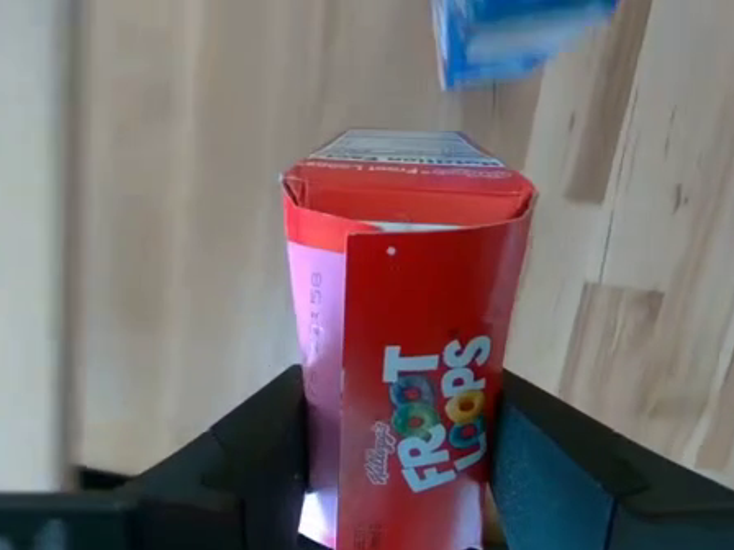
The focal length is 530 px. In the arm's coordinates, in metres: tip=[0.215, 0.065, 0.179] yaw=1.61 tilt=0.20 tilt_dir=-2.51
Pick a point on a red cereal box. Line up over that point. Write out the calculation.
Red cereal box: pixel (408, 354)
Where the gripper would land: (401, 392)
Error right in the image ≈ 0.002 m
Error up in the image ≈ 0.015 m
Image right, in the arm's axes = (cos(yaw), sin(yaw)) = (cos(1.61), sin(1.61)) = (-0.039, 0.999)
Image up, in the arm's axes = (-sin(yaw), cos(yaw)) = (-0.999, -0.039)
Move = error right * image right + error up * image up = 0.002 * (-0.039, 0.999) + 0.015 * (-0.999, -0.039) = (-0.015, 0.001) m
New position = tip + move = (0.215, 0.065) + (-0.015, 0.001) = (0.200, 0.066) m
Distance to move = sqrt((-0.015)^2 + 0.001^2) = 0.015 m
Already lined up (within 0.02 m)? 0.015 < 0.02, so yes
